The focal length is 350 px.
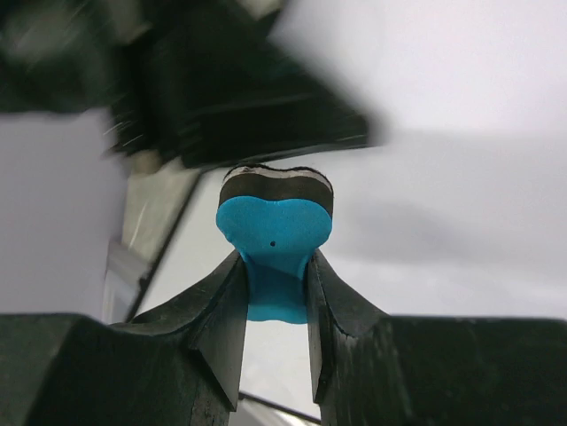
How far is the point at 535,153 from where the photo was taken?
20.5 cm

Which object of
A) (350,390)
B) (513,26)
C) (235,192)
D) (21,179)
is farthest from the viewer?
(21,179)

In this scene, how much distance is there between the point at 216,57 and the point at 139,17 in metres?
0.030

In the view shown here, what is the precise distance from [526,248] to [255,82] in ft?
0.643

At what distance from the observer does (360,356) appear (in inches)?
1.83

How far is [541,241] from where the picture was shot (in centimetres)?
21.5

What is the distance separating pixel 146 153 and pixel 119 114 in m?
0.017

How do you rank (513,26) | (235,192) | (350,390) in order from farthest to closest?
(513,26)
(235,192)
(350,390)

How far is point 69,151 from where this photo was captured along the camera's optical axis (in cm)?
56.6

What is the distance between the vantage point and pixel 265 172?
4.33 inches

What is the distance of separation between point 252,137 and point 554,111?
0.178 m

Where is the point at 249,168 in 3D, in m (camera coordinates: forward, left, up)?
(0.112, 0.013, 0.014)

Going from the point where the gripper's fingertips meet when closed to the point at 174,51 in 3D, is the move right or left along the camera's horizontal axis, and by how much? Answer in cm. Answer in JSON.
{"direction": "left", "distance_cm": 3.8}

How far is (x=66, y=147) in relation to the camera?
0.560 m

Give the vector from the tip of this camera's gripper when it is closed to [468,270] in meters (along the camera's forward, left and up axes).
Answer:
(0.075, -0.120, -0.020)

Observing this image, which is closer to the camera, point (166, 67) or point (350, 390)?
point (350, 390)

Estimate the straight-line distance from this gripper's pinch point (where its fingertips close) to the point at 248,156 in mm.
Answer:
45

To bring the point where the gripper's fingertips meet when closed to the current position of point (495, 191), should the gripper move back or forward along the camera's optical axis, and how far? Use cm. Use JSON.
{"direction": "forward", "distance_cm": 6.3}

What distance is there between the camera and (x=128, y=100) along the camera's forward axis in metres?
0.126

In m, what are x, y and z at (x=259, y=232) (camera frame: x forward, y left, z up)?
(0.110, 0.010, -0.007)

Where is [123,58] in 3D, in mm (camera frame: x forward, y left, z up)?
(122, 59, 54)

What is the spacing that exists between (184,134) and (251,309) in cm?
7.6

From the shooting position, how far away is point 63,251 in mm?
611

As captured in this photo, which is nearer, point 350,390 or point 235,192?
point 350,390

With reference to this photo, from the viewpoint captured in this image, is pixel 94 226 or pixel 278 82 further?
pixel 94 226

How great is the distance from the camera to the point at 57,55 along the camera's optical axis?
0.124m

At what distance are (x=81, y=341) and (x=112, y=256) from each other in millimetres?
712
